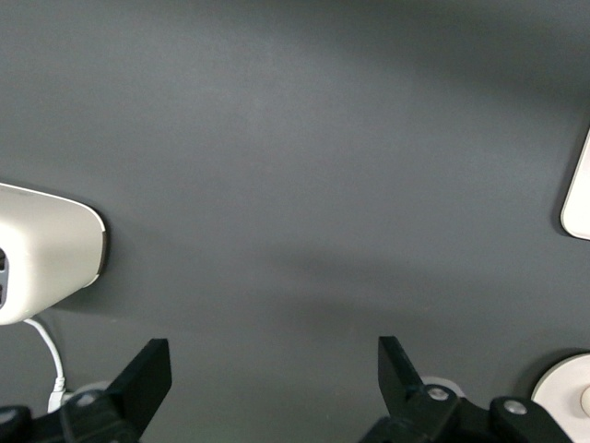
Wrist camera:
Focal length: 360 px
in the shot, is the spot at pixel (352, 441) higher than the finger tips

no

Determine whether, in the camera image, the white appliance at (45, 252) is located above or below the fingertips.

above

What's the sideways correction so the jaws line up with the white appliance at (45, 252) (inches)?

11 in to the left

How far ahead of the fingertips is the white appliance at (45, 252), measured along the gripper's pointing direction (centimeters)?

about 24 cm

